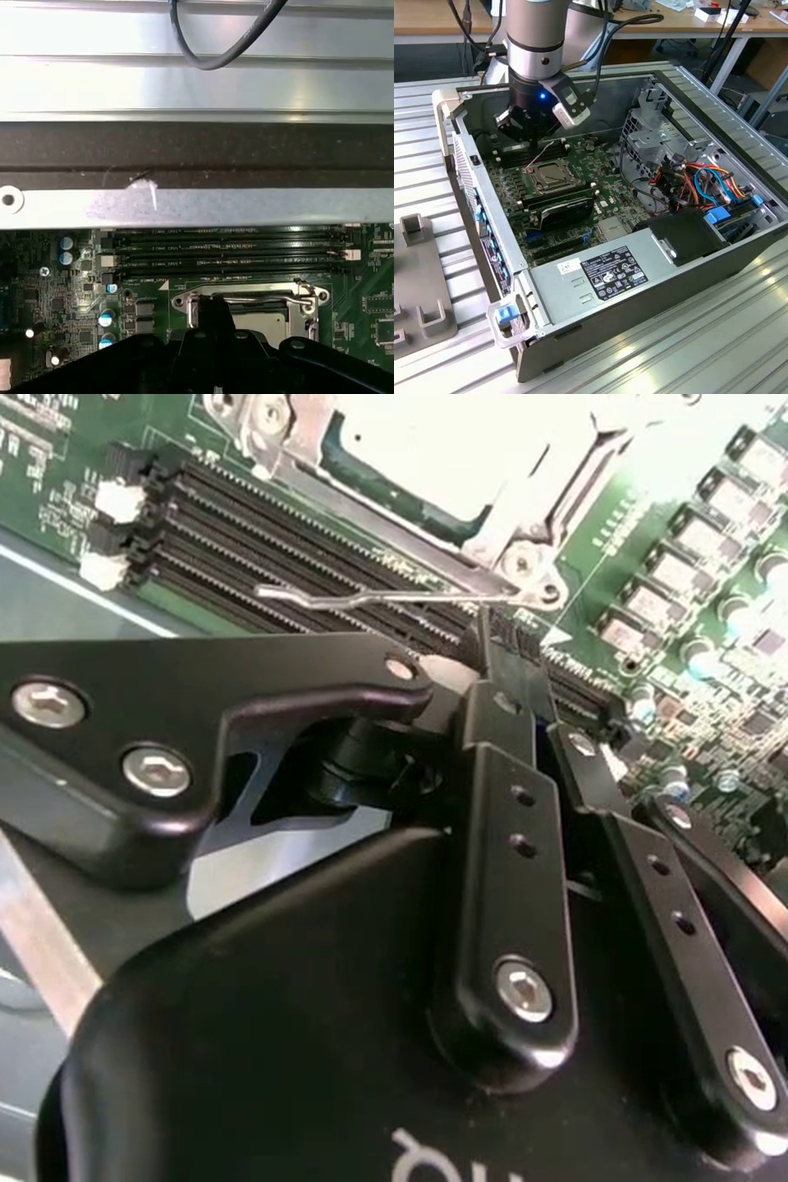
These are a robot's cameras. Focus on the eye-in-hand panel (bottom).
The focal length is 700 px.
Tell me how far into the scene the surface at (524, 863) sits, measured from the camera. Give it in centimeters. I'd say 8.6 cm.
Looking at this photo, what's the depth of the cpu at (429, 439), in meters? Close to 0.162 m.
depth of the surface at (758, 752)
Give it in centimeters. About 20.9 cm.
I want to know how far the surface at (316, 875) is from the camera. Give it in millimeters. That's 81 mm.
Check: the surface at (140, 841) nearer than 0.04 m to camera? no
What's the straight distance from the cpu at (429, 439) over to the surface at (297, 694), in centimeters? About 9.5 cm, straight-line.
